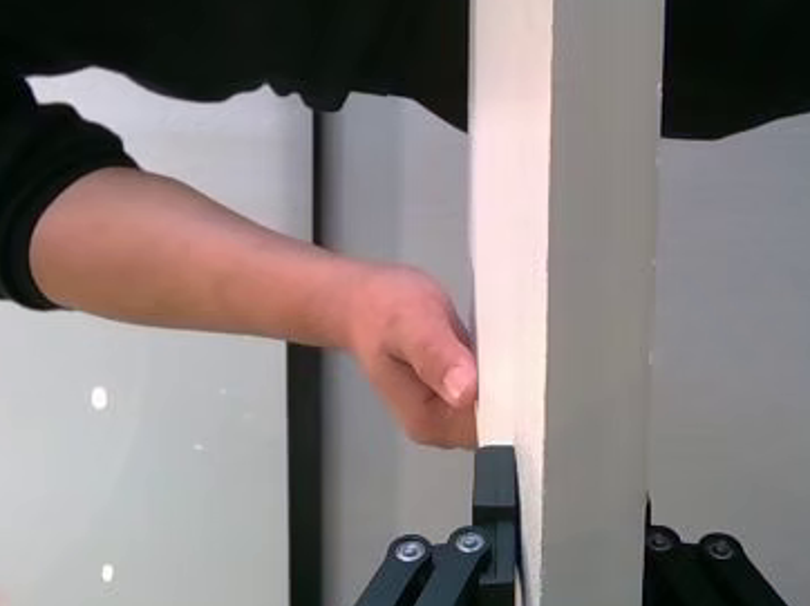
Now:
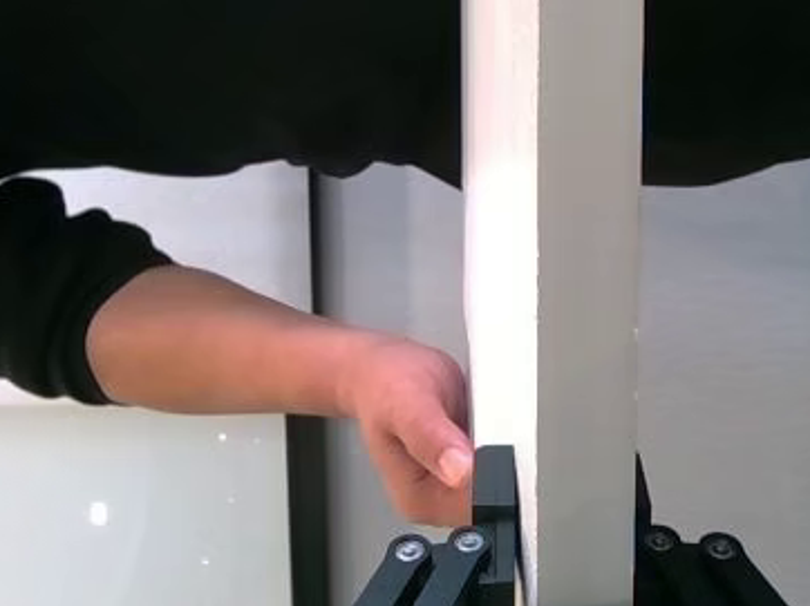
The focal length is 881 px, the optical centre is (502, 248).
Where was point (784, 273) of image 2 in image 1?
[733, 175]
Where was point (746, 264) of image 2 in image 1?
[699, 166]
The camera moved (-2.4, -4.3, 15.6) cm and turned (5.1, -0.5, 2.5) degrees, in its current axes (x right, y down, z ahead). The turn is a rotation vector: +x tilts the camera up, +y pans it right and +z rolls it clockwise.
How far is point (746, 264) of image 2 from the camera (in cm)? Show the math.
In image 1: (699, 166)
Lens distortion: small
With the camera's turn undone = (699, 166) rotated by (-5.1, 0.5, -2.5) degrees = (704, 236)
Parallax in x = 704 − 746 = -42 px
Pixels from centre = 704 − 502 = 202 px
Depth = (focal length × move right − pixels from centre × move ahead) / parallax = (881 × (-2.4) − 202 × 15.6) / (-42) = (-2114.4 − 3151.2) / (-42) = -5265.6 / (-42) = 125.4 cm
